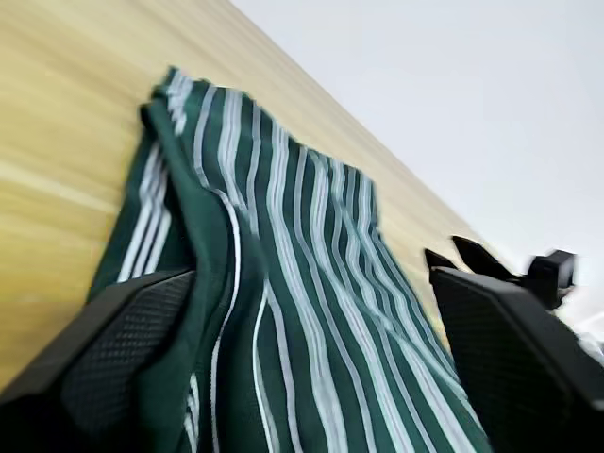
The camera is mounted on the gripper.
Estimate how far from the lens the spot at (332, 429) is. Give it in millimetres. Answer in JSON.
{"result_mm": 130}
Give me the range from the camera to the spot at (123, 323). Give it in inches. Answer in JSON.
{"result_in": 2.4}
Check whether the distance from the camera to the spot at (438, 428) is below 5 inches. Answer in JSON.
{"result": false}
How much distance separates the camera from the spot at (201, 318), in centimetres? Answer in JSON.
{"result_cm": 10.0}
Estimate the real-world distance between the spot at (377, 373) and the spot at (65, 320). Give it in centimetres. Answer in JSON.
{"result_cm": 15.9}
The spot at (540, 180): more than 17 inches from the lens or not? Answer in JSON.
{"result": true}
